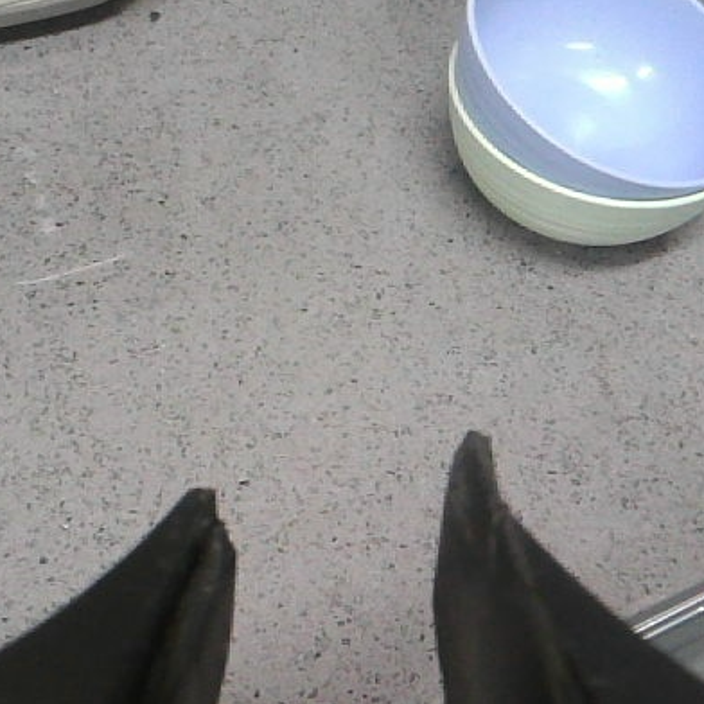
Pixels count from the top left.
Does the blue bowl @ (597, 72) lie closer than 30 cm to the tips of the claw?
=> No.
